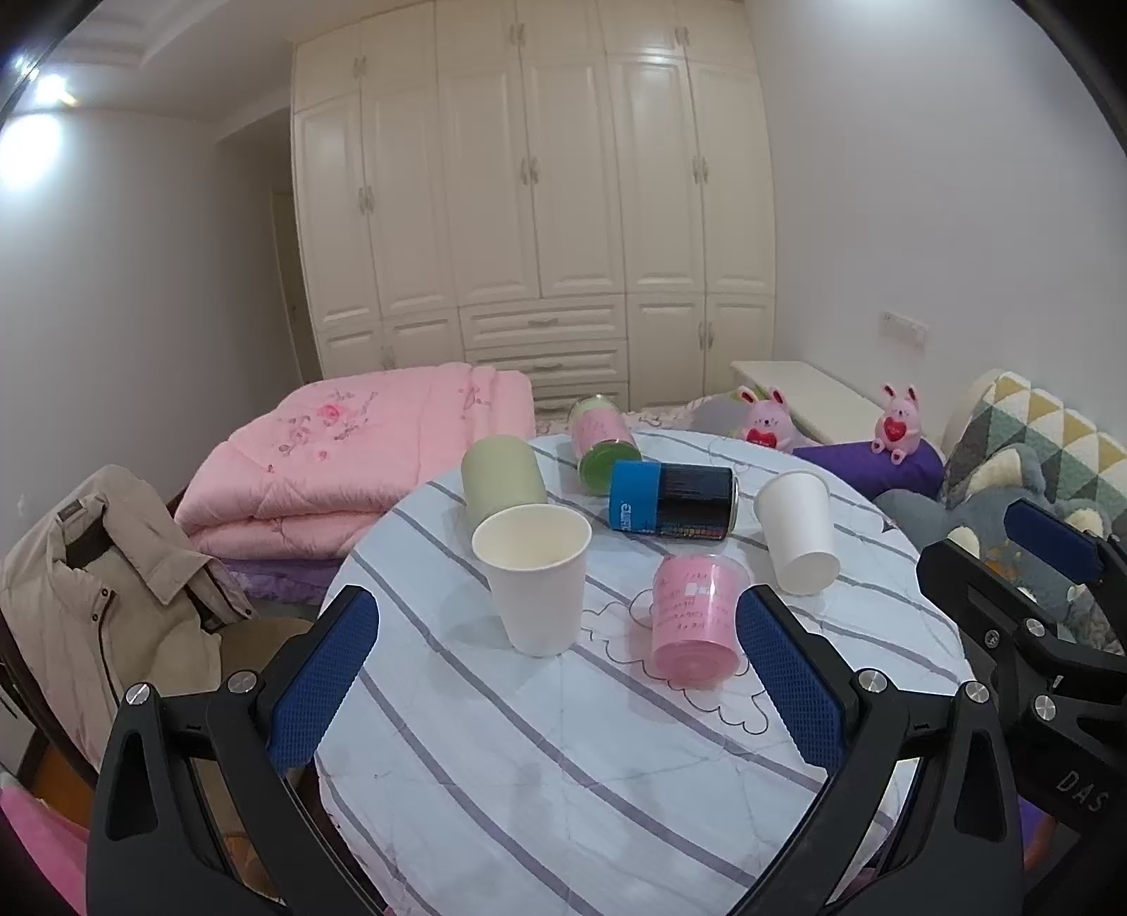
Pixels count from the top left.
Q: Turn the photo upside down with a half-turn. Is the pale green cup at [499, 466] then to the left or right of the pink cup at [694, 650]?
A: right
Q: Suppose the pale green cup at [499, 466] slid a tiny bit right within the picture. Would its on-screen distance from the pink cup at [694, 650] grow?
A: no
